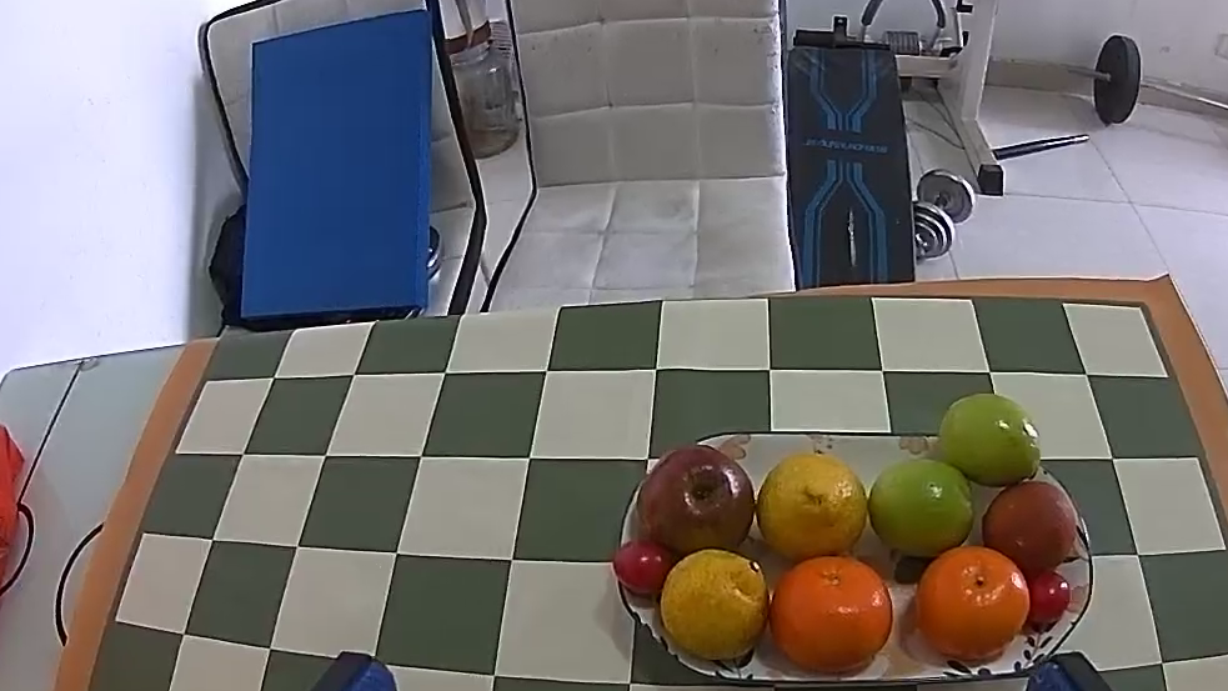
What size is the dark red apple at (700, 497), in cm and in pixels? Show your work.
True size ≈ 6.2 cm
Edge pixels: (638, 507), (753, 490)
Size in the image = √((753 - 638)² + (507 - 490)²) = 116 px
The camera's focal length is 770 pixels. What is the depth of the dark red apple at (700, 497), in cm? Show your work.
Distance from the camera = focal length · true size / size in the image = 770 · 6.2 / 116 = 41.2 cm
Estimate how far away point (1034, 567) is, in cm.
39.5
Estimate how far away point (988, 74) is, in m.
2.135
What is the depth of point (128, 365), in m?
0.582
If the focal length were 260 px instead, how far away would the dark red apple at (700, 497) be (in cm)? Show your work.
Distance from the camera = focal length · true size / size in the image = 260 · 6.2 / 116 = 13.9 cm
